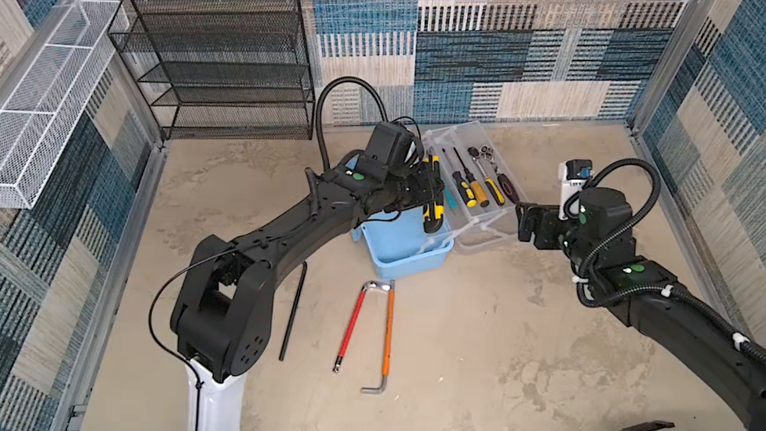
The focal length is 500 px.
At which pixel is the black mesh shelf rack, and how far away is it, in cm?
(209, 65), 112.5 cm
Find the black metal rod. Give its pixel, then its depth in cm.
(282, 351), 89.0 cm
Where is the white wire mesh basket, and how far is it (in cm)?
(9, 166), 71.8 cm
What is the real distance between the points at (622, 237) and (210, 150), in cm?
92.2
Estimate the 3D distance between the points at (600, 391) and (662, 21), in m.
0.756
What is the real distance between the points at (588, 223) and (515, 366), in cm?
33.1
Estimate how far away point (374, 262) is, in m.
0.917
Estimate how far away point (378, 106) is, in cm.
83.1
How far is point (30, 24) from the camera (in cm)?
83.5
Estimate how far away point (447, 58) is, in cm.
113.9
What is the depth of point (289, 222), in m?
0.590
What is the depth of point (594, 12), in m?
1.052
